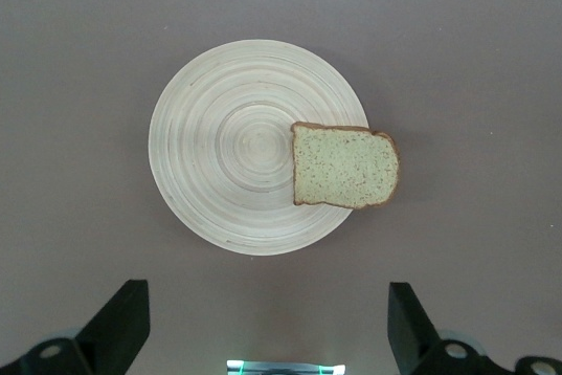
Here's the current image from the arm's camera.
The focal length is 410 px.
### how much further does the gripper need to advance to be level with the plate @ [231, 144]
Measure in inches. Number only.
16.0

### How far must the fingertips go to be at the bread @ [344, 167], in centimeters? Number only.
37.5

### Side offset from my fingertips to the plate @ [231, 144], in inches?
left: 3.2

